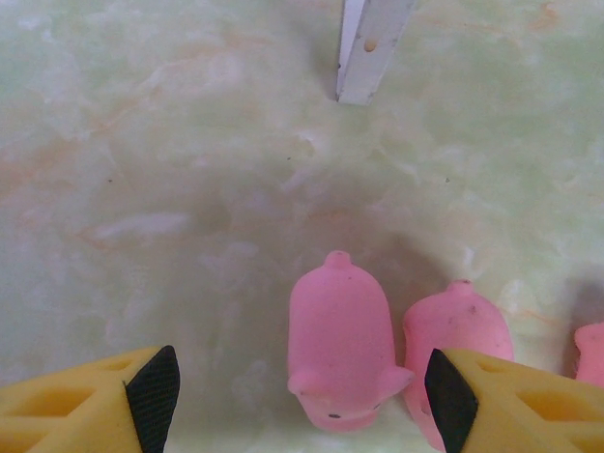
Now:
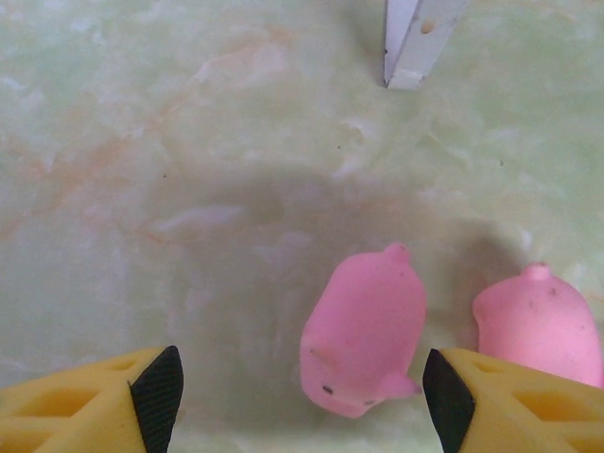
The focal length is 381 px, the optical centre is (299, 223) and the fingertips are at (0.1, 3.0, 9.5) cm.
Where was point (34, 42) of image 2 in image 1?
out of view
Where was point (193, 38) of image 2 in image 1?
[147, 42]
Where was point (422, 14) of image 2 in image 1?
[364, 32]
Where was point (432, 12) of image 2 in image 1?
[373, 31]
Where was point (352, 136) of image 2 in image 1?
[303, 148]
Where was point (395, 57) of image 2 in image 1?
[344, 72]
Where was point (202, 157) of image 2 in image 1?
[150, 163]
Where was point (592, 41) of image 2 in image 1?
[536, 66]
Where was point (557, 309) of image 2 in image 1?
[475, 327]
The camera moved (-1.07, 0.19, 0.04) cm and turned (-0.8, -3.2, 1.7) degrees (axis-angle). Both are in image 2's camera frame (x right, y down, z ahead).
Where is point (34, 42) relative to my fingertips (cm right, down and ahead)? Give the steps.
In image 1: out of view, so can't triangulate
Depth ≈ 13.9 cm
Right of the camera ≈ -9.8 cm
Down from the camera ≈ -6.7 cm
From the fingertips = (right, down, depth) - fingertips = (-9.8, -6.7, 13.9) - (0.1, 3.0, 9.5) = (-9.9, -9.7, 4.4) cm
Between the fingers? no
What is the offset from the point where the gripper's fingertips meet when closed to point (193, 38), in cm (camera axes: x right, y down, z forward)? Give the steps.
In image 1: (147, 42)
Lens distortion: small
Without the rotation = (147, 42) rotated by (0.8, 3.2, -1.7) degrees = (165, 44)
Parallax in x = 165 - 193 = -28 px
Pixels from centre = 165 - 299 = -134 px
Depth = (focal length · move right - pixels from centre · move ahead) / parallax = (381 · (-1.07) - (-134) · 0.04) / (-28) = (-407.67 - (-5.36)) / (-28) = -402.31 / (-28) = 14.4 cm
Right of the camera = (x - centre x) · depth / focal length = (193 - 299) · 14.4 / 381 = -4.0 cm
Down from the camera = (y - centre y) · depth / focal length = (38 - 223) · 14.4 / 381 = -7.0 cm
From the fingertips = (right, down, depth) - fingertips = (-4.0, -7.0, 14.4) - (0.1, 3.0, 9.5) = (-4.1, -10.0, 4.9) cm
Between the fingers? no
